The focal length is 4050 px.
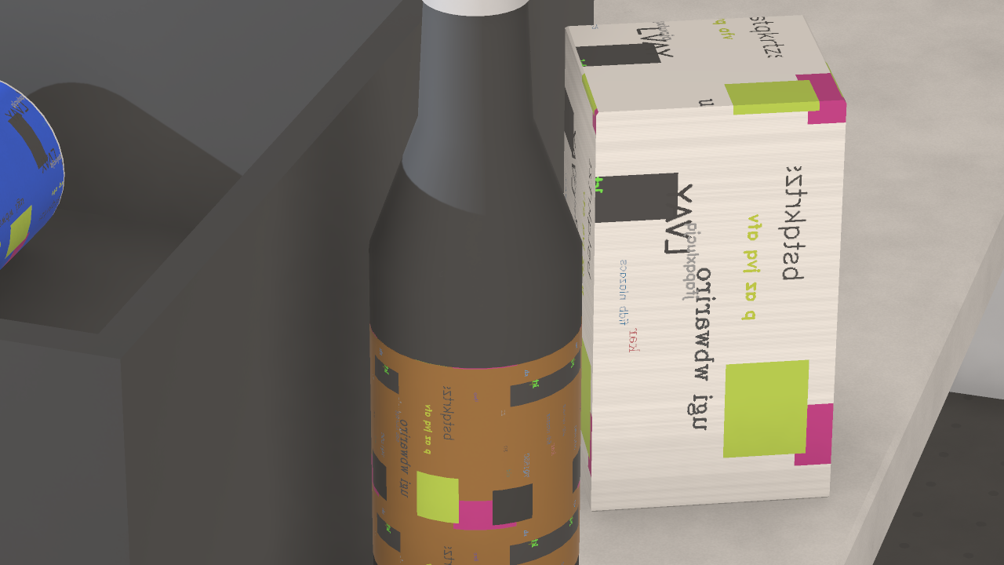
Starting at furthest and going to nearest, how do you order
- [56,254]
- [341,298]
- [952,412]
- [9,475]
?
[952,412]
[56,254]
[341,298]
[9,475]

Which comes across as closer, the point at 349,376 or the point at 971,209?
the point at 349,376

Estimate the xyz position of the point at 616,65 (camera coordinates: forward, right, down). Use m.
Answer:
(1.246, 0.035, -0.067)

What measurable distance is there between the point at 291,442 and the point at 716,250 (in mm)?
170

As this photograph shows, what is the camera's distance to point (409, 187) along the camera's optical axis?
111.3 cm

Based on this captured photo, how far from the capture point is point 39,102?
1448 mm

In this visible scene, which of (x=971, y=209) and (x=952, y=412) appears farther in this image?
(x=952, y=412)

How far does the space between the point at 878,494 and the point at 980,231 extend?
18.9 centimetres

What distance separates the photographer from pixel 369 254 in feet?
3.714

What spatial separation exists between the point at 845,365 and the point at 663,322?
0.135 meters

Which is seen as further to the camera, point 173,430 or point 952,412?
point 952,412

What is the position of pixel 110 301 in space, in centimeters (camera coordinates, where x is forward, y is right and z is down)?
(140.0, -13.5, 0.7)

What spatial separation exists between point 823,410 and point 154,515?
0.296 metres

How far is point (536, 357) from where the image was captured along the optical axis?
3.681 feet

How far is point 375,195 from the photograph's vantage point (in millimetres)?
1178

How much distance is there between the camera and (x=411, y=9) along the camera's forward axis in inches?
47.38

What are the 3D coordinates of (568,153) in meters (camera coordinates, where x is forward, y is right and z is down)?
(1.283, 0.021, -0.041)

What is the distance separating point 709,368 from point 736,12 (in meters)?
0.403

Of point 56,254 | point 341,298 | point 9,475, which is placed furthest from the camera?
point 56,254

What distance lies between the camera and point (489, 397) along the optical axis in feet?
3.681

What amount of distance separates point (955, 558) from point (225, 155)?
1.313m

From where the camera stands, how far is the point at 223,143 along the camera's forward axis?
1431 millimetres

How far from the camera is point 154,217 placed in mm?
1454
